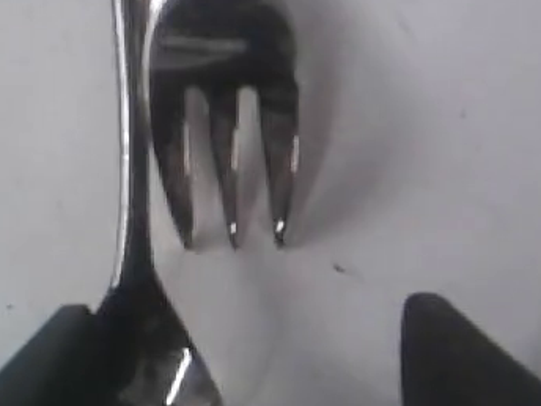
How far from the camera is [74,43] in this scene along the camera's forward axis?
132 millimetres

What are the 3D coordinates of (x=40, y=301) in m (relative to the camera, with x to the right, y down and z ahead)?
(-0.044, 0.019, 0.145)

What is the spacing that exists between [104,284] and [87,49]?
0.043m

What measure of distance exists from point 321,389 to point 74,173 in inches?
2.41

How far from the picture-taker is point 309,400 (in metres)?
0.149

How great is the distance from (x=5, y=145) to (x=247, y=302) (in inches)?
2.07

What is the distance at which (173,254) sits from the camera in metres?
0.141

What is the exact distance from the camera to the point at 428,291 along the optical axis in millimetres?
141

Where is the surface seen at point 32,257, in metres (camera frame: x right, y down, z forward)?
(-0.044, 0.010, 0.143)

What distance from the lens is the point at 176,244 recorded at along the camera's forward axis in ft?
0.462

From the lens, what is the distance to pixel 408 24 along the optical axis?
130 mm

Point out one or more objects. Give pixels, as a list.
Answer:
- steel fork [222,90]
- steel spoon [156,395]

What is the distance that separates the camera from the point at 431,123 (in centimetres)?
13.4

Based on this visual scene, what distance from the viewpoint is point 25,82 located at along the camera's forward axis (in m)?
0.135

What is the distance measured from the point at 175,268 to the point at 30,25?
0.050 meters
